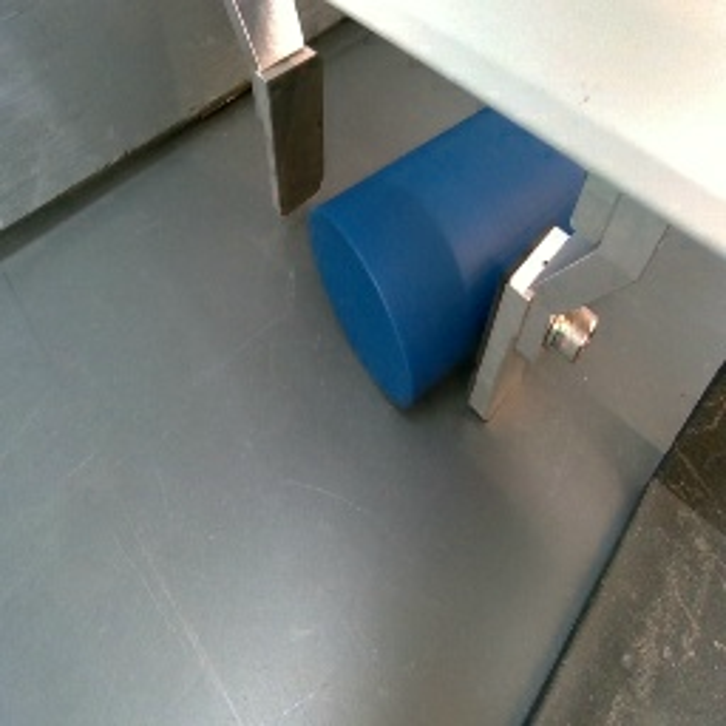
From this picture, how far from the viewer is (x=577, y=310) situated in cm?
10.3

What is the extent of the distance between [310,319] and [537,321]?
2.89 inches

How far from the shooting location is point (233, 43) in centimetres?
20.8

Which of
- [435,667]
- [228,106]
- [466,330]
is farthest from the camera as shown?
[228,106]

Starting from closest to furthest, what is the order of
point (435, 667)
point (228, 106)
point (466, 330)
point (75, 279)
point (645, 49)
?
1. point (645, 49)
2. point (435, 667)
3. point (466, 330)
4. point (75, 279)
5. point (228, 106)

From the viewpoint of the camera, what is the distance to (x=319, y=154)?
0.173 metres

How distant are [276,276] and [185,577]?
8.2 cm

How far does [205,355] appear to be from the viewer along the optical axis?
14.6 cm

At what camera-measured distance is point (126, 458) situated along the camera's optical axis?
0.130 metres

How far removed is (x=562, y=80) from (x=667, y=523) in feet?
0.278

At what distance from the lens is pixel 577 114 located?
0.064 metres

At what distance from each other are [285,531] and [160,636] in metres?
0.035

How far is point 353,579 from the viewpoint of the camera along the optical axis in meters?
0.110

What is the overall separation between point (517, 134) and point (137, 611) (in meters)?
0.154

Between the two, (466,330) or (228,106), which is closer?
(466,330)

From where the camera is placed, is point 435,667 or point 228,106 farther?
point 228,106

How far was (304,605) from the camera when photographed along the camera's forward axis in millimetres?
108

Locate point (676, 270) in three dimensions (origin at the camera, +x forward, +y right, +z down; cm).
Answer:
(15.2, 11.2, -2.5)

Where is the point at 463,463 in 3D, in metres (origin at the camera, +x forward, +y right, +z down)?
(0.123, 0.030, 0.020)

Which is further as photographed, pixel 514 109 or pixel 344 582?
pixel 344 582

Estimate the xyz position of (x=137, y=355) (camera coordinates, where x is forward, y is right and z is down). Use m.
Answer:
(0.147, -0.072, -0.003)

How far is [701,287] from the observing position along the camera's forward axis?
148 millimetres

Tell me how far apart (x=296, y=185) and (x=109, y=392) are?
0.282 ft
